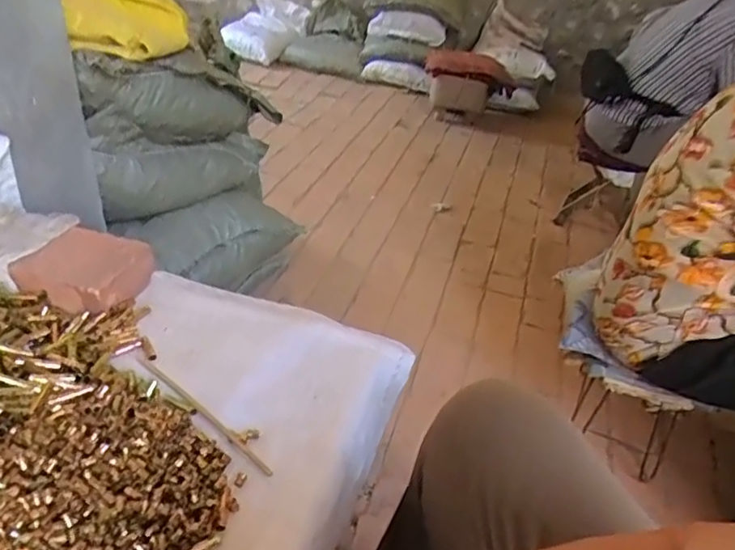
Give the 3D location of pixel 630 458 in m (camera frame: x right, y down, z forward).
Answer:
(0.555, 0.386, 1.200)

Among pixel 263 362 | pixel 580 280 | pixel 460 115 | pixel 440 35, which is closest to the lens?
pixel 263 362

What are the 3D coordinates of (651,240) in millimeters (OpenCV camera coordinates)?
(473, -57, 949)

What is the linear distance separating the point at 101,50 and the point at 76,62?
5.1 cm

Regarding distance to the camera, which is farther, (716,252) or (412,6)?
(412,6)

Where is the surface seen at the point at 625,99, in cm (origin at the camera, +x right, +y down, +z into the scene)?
(71.6, -48.9, 158.4)

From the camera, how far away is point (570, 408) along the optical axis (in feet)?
4.658

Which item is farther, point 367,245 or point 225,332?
point 367,245

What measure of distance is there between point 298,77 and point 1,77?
188.5cm

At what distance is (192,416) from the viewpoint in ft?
1.880

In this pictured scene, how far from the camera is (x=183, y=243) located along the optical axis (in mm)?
1124

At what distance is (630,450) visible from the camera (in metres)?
1.196

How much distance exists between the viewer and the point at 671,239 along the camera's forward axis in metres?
0.920

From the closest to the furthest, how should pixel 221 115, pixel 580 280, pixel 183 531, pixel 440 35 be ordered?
pixel 183 531 → pixel 221 115 → pixel 580 280 → pixel 440 35

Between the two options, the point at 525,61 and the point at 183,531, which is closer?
the point at 183,531

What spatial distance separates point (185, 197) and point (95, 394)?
66.2 cm

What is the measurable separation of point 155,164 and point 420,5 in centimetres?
118.2

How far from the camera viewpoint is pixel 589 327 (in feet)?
3.610

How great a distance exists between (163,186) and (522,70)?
161.7 centimetres

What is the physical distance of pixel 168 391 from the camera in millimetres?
591

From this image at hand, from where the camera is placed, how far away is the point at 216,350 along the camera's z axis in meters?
0.630

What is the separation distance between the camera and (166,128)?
101.5cm

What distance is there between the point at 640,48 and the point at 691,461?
1.052 metres
